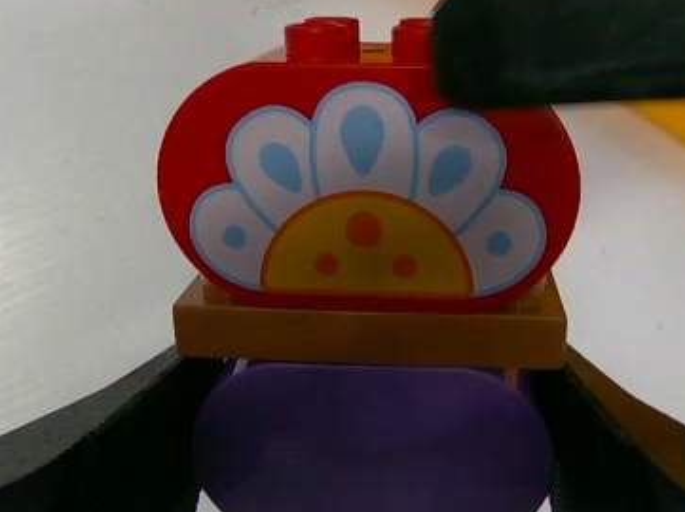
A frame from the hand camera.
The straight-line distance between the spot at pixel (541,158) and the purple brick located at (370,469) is 6 cm.
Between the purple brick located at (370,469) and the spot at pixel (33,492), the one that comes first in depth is the spot at pixel (33,492).
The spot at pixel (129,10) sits 35 cm from the camera.
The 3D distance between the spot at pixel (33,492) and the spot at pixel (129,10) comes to 31 cm.
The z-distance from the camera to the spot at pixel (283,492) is 13 cm.
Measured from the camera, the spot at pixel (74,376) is 33 cm away.
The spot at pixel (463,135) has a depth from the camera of 10 cm.
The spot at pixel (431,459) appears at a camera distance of 12 cm.
